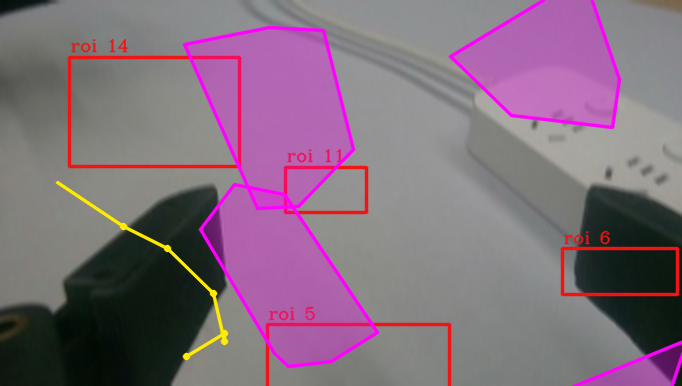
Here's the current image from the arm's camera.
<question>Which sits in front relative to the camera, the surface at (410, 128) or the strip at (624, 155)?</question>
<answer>the strip at (624, 155)</answer>
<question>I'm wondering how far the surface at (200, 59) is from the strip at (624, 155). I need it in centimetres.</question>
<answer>about 30.6 centimetres</answer>
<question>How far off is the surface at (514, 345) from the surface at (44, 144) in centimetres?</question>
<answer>about 29.9 centimetres</answer>
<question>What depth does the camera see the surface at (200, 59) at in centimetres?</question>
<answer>about 34.8 centimetres</answer>
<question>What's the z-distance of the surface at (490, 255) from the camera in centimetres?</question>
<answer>about 18.6 centimetres</answer>
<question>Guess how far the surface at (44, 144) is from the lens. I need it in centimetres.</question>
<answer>about 28.1 centimetres</answer>
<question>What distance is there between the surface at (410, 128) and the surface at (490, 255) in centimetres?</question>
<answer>about 10.0 centimetres</answer>
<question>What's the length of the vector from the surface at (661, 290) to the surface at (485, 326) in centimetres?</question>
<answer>about 9.7 centimetres</answer>
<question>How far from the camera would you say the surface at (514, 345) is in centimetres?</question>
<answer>about 15.7 centimetres</answer>
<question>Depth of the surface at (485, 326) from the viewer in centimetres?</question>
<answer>about 16.3 centimetres</answer>
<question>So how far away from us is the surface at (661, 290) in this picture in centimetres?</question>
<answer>about 7.3 centimetres</answer>
